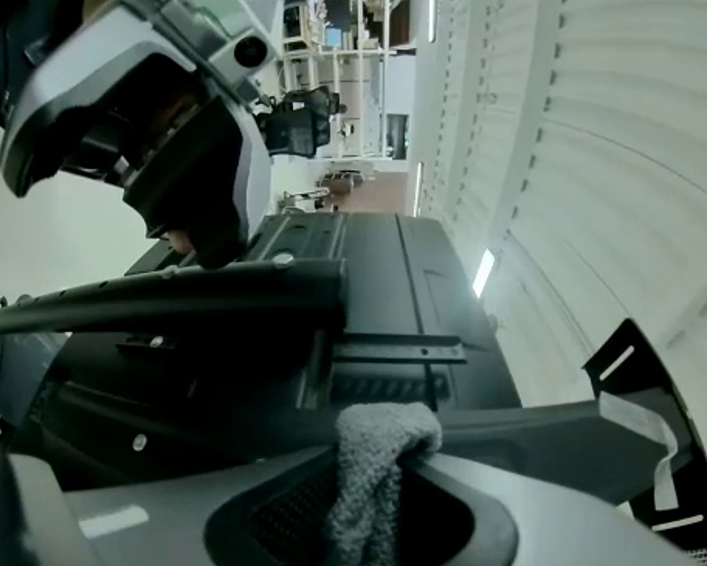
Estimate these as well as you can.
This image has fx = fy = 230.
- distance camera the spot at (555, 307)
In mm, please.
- Roughly 1387 mm
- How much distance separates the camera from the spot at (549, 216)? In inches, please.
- Roughly 59.3 in
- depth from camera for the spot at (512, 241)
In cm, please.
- Roughly 205.8 cm
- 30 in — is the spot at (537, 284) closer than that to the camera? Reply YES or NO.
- NO
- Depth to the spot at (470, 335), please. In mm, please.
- Roughly 291 mm
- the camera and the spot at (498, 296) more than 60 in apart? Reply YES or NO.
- YES
